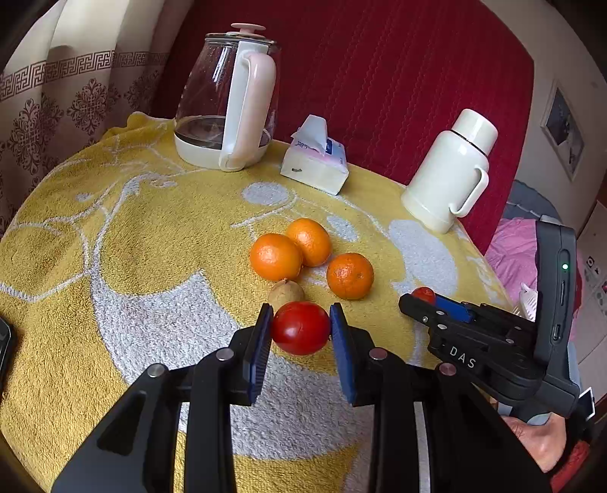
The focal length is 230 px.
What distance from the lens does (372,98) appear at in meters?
0.711

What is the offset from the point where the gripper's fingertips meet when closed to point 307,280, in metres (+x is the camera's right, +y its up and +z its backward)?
(0.005, 0.008, -0.073)

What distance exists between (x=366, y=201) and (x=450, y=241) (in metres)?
0.193

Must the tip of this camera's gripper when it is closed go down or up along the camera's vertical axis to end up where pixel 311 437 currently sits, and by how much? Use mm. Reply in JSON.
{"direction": "down", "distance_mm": 79}

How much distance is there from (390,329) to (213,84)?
343 mm

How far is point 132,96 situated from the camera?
466 millimetres

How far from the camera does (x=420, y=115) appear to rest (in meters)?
0.741

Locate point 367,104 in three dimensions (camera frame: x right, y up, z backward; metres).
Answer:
(0.247, 0.543, -0.724)

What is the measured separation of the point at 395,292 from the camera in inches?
9.06

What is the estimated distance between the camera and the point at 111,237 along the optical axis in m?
0.147

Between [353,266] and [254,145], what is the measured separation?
0.168m

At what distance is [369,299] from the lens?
8.29 inches

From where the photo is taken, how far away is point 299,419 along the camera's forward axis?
116 mm

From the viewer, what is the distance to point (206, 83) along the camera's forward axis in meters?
0.225

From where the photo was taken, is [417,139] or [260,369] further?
[417,139]

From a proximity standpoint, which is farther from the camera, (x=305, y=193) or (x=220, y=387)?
(x=305, y=193)

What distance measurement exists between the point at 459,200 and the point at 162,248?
0.451 meters

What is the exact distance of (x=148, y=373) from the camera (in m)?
0.061

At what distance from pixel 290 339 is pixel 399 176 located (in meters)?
0.923

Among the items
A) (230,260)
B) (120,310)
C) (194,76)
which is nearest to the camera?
(120,310)

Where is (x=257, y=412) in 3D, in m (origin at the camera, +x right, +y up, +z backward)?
(-0.026, -0.096, -0.112)

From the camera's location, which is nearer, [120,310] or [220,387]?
[220,387]

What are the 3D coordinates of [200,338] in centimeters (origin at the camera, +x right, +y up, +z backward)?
(-6.5, -5.7, -13.4)

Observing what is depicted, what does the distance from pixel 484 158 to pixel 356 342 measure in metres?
0.429

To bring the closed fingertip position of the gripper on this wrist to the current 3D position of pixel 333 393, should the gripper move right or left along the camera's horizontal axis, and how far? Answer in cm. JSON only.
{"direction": "right", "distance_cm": 2.2}

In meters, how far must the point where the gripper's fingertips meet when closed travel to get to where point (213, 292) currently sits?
0.072

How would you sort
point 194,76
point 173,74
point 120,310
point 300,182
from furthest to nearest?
1. point 173,74
2. point 300,182
3. point 194,76
4. point 120,310
